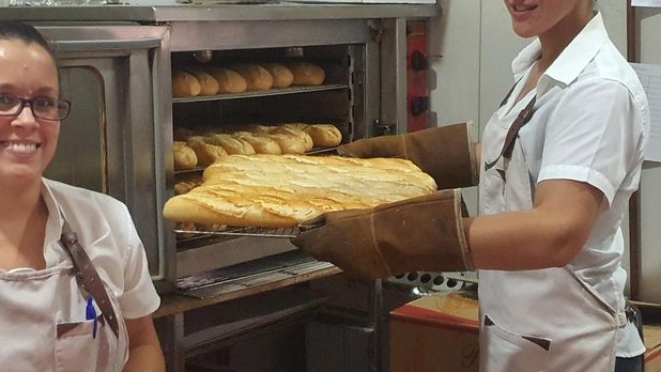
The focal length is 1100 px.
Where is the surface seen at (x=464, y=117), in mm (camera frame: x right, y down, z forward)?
(395, -203, 3242)

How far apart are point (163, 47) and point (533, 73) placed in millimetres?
816

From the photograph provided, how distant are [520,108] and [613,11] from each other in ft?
2.97

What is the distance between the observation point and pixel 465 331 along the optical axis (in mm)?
2750

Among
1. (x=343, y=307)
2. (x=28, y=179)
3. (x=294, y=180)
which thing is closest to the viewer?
(x=28, y=179)

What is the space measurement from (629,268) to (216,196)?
1244 mm

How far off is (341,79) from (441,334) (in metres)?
0.81

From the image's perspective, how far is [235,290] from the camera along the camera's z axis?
8.68 ft

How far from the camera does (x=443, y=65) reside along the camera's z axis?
3.28m

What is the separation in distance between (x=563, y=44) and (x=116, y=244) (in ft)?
3.04

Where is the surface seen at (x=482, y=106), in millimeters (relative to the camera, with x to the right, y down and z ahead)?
(442, -231, 3195)

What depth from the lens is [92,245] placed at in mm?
1809

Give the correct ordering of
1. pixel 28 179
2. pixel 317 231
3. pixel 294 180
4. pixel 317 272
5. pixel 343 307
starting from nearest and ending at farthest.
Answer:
pixel 28 179 < pixel 317 231 < pixel 294 180 < pixel 317 272 < pixel 343 307

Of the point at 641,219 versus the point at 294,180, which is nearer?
the point at 294,180

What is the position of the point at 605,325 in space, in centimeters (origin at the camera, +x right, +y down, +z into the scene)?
(53, 27, 212)

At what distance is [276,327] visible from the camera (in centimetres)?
326

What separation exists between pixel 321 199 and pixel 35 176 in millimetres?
699

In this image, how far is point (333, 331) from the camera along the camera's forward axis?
11.0ft

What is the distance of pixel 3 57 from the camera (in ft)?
5.47

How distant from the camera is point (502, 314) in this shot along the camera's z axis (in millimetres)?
2172

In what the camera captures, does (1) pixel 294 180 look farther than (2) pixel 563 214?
Yes

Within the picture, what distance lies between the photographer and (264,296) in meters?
3.20

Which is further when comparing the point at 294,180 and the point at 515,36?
the point at 515,36
